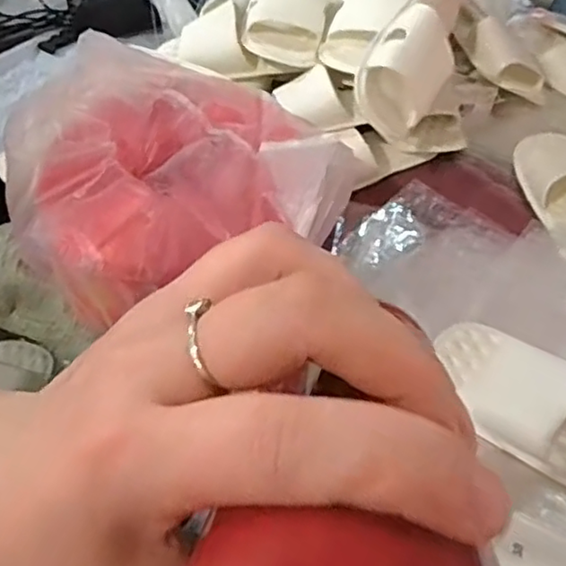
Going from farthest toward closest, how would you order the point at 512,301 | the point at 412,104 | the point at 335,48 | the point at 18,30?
the point at 18,30, the point at 335,48, the point at 412,104, the point at 512,301

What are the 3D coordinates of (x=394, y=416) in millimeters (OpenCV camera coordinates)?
(18, 22, 109)

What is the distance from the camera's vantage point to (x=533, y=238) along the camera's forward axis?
2.268 feet

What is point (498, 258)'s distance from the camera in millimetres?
690

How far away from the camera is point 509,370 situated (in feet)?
1.86

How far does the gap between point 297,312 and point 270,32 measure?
0.79 meters

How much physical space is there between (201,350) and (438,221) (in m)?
0.65

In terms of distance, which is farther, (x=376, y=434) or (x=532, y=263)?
(x=532, y=263)

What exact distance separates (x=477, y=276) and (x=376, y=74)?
252mm

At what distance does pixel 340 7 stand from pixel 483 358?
0.51 meters

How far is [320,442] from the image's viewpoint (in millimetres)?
110

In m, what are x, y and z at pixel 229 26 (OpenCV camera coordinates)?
(-0.073, -0.348, 0.818)

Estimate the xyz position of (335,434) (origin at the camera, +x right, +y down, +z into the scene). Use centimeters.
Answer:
(0.9, 2.5, 11.0)

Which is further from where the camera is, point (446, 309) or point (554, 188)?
point (554, 188)

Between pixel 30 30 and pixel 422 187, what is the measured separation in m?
0.65

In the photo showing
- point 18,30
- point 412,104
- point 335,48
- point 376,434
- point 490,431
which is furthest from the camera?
point 18,30

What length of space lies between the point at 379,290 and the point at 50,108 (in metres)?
0.38

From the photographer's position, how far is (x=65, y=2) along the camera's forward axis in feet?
3.20

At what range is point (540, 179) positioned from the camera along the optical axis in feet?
2.55

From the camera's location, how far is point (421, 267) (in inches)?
27.24

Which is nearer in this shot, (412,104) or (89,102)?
(89,102)

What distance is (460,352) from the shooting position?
1.940 ft

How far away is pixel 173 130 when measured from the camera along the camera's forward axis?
60.5 cm
